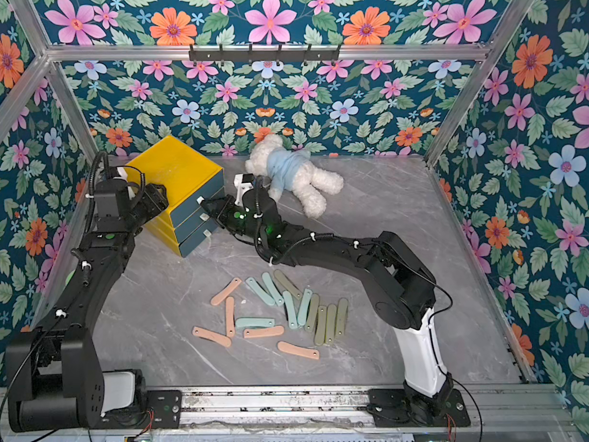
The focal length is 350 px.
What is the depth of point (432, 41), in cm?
93.9
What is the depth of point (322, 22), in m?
0.902
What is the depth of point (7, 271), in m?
0.845
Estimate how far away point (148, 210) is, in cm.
77.5
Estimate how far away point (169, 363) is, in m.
0.818
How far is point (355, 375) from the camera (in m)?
0.800
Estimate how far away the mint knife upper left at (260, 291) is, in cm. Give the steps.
Edge pixels: (247, 277), (272, 305)
Actual span ~ 9.5 cm
Span in the image = sqrt((272 - 247)**2 + (305 - 277)**2) = 38 px
Depth = focal length * actual span / span in the image = 350 * 9.5 / 38 = 87.5 cm
